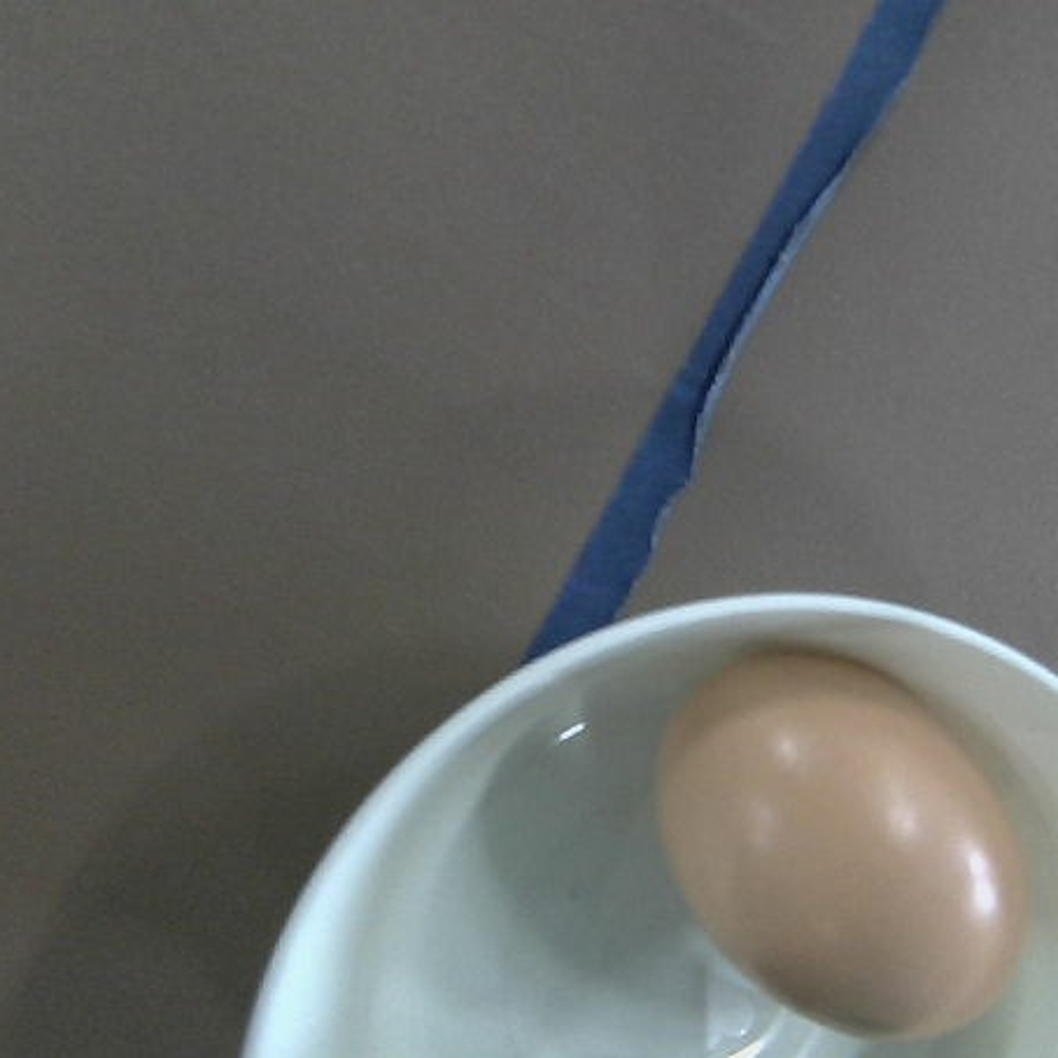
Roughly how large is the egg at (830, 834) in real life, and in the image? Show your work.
Real size ~ 5.7 cm
Edges: (712, 676), (970, 1021)
Size in pixels = sqrt((970 - 712)**2 + (1021 - 676)**2) = 431 px
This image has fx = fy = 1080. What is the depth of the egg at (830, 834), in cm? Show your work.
Distance = focal length * real size / size in pixels = 1080 * 5.7 / 431 = 14.3 cm
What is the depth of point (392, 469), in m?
0.163
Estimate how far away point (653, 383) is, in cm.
16.9
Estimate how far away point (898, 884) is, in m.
0.136
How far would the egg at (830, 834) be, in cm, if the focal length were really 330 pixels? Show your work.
Distance = focal length * real size / size in pixels = 330 * 5.7 / 431 = 4.4 cm
